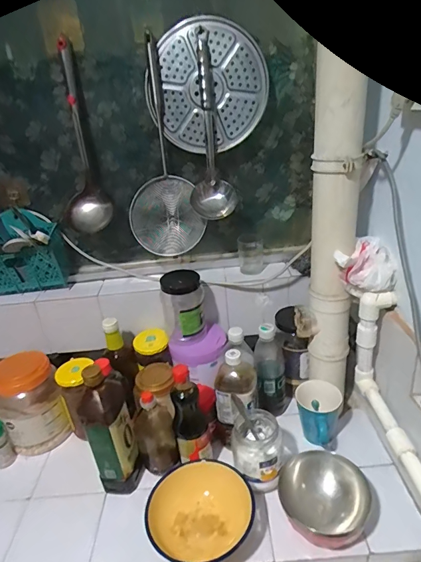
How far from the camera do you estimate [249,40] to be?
0.760 metres

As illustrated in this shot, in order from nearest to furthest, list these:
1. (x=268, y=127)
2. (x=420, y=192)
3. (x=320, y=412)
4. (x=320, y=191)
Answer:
(x=420, y=192), (x=320, y=191), (x=320, y=412), (x=268, y=127)

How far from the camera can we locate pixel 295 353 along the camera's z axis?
2.854ft

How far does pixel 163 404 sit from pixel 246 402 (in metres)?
0.188

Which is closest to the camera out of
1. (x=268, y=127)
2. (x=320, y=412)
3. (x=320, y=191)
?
(x=320, y=191)

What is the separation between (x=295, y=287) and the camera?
0.891 meters

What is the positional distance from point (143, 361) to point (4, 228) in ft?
1.463

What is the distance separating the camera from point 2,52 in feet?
2.540

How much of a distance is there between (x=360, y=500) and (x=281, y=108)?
75.6 centimetres

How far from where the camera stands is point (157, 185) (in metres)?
0.863

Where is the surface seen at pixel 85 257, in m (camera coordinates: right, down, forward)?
(-0.318, -0.060, 0.976)

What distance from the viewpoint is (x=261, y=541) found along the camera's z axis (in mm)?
634

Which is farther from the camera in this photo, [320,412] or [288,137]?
[288,137]

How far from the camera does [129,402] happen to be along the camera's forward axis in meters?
0.824

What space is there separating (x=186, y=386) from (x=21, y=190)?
1.965 ft

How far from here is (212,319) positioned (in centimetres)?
91.1

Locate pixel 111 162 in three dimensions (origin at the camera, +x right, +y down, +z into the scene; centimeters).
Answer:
(-22.1, -26.6, 86.3)

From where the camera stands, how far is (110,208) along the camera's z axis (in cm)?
83.3

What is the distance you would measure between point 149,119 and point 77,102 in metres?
0.149

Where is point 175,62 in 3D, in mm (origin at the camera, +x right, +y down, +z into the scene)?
(-70, -441, 777)

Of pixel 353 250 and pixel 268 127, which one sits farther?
pixel 268 127

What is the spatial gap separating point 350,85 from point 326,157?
10.7 centimetres
